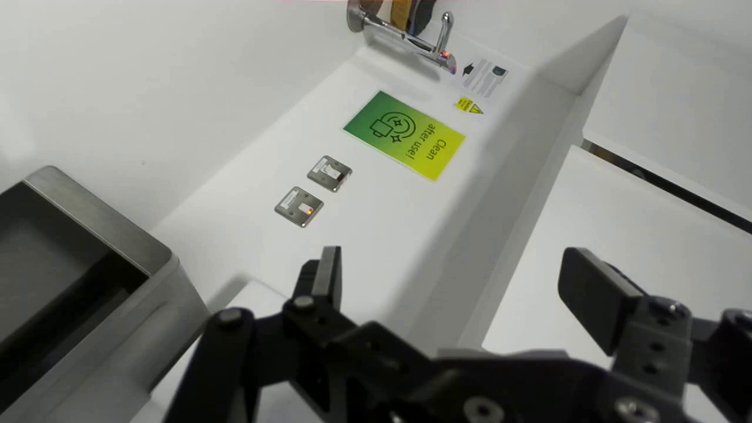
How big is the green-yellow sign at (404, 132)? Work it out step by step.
True size ≈ 28.9 cm
Edge pixels: (362, 108), (450, 159)
Apparent size = √((450 - 362)² + (159 - 108)²) = 102 px
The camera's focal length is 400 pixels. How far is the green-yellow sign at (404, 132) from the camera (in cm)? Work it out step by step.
Depth = focal length × true size / apparent size = 400 × 28.9 / 102 = 113.3 cm
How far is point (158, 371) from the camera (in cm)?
64.3
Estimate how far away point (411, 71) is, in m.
1.271
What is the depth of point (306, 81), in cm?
109.3
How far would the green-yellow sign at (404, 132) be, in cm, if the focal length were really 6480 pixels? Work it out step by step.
Depth = focal length × true size / apparent size = 6480 × 28.9 / 102 = 1836.0 cm
